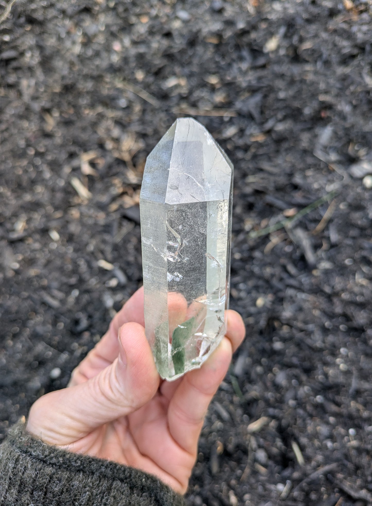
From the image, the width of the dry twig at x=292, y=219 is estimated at 0.2 in.
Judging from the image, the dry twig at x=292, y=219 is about 4.3 in long.
